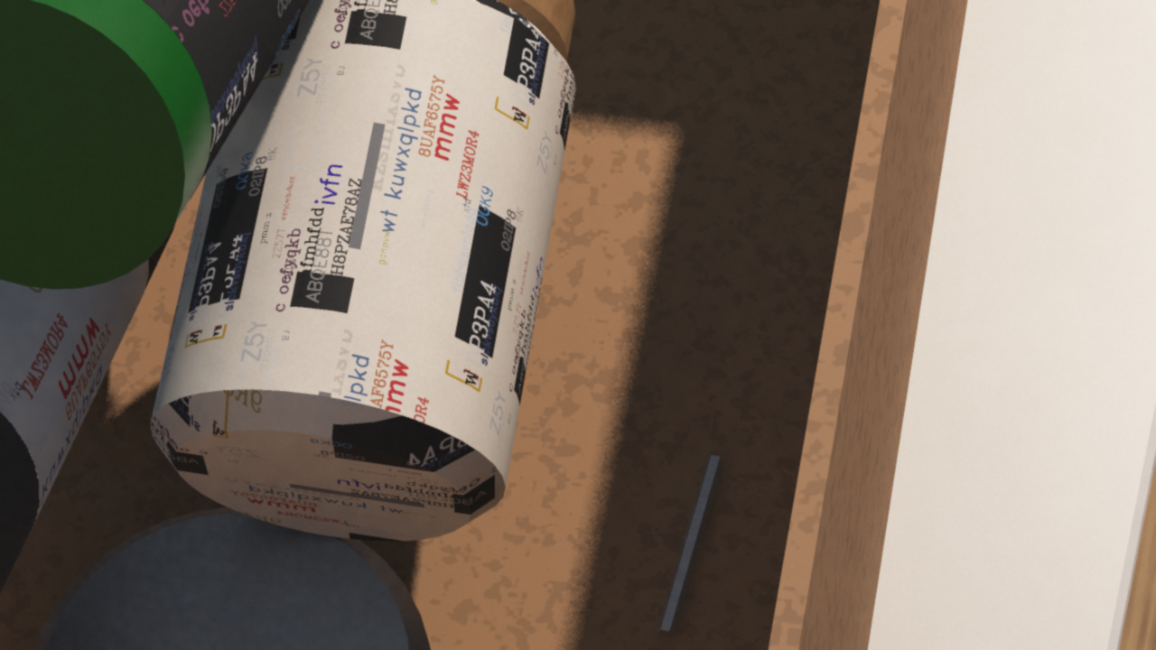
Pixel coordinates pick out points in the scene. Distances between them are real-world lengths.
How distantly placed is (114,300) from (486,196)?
9.0cm

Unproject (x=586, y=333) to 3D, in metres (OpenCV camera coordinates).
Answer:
(0.002, 0.002, 0.759)

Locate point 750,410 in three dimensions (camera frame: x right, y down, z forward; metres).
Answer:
(0.039, 0.019, 0.745)

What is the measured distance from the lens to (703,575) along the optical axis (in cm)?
72.3

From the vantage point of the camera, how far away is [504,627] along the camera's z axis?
719mm

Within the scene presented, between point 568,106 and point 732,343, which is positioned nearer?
point 568,106

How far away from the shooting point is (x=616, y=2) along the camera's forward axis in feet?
2.661

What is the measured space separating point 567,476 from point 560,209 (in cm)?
7.3

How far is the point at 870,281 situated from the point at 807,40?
22.3 cm

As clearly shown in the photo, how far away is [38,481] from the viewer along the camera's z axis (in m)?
0.661

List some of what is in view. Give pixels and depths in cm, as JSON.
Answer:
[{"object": "jar", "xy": [372, 269], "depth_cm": 64.4}]

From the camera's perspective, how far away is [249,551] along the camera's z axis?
69.3 cm

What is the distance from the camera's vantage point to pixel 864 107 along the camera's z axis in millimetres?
582

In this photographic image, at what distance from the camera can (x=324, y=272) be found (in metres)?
0.644

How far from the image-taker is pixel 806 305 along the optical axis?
759 mm

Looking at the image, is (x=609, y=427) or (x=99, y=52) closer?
(x=99, y=52)

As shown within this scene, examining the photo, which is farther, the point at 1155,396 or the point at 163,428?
the point at 1155,396

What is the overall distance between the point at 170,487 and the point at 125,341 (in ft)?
0.137
